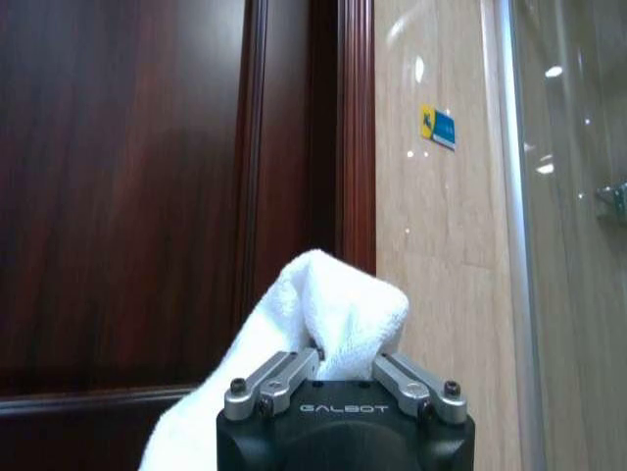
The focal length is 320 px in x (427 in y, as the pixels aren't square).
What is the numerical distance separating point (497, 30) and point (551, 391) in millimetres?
779

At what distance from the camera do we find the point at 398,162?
67.8cm

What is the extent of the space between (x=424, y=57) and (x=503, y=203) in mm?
379

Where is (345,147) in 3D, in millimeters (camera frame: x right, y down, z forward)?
(52, -129, 601)

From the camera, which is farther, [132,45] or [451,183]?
[451,183]

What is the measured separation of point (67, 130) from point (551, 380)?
1.07 m

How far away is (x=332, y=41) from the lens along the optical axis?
0.67m

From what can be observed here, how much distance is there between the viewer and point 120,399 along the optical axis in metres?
0.47

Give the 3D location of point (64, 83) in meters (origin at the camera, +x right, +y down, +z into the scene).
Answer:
(-0.377, -0.174, 0.473)

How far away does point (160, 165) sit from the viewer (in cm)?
53.4

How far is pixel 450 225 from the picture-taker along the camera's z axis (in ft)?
2.44

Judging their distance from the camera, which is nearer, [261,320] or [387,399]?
[387,399]

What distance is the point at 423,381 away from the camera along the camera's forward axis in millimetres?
136

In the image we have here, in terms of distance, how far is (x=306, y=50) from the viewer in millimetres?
710

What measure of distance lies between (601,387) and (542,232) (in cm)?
29.6

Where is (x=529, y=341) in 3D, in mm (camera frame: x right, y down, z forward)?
(542, 196, 812)

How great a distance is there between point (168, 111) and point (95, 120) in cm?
10.6

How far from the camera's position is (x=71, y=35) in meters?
0.48

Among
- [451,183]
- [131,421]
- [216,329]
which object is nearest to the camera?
[131,421]

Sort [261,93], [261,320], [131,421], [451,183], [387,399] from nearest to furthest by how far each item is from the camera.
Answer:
[387,399] < [261,320] < [131,421] < [261,93] < [451,183]

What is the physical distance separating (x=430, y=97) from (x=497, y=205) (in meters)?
0.30

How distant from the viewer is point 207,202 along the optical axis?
0.57 m

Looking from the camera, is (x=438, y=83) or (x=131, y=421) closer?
(x=131, y=421)
